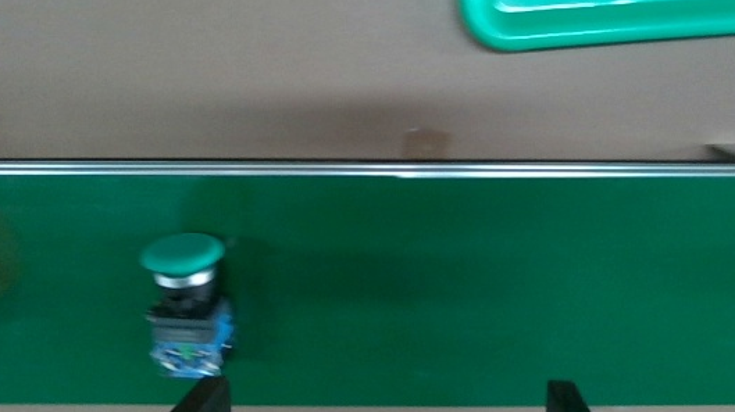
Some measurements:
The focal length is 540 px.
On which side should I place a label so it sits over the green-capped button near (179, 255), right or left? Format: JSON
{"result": "left"}
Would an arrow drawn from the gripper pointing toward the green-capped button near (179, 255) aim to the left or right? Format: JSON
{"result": "left"}
